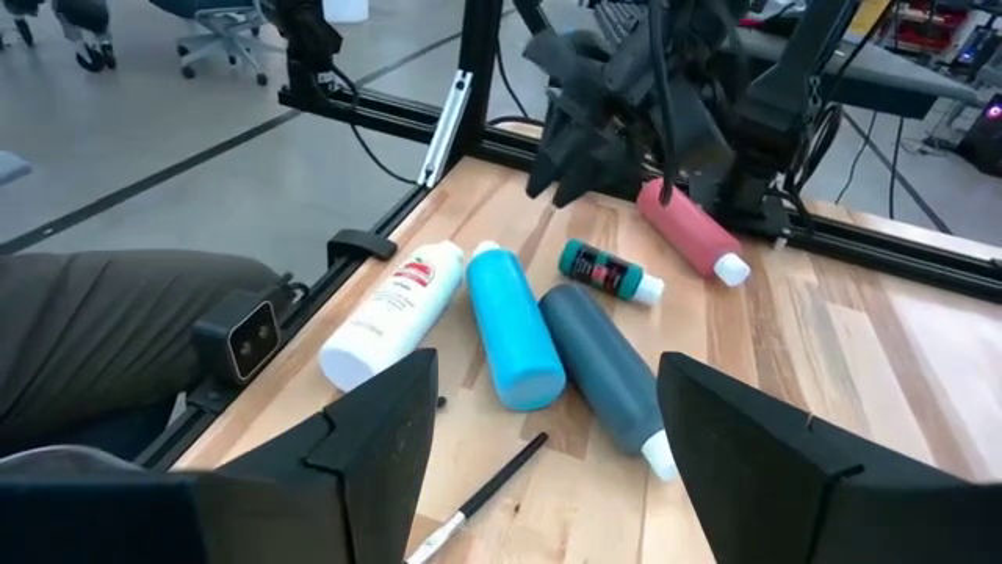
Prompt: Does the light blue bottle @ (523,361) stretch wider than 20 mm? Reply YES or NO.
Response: YES

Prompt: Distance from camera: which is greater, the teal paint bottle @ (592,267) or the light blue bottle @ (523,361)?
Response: teal paint bottle

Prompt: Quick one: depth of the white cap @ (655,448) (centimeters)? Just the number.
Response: 31.9

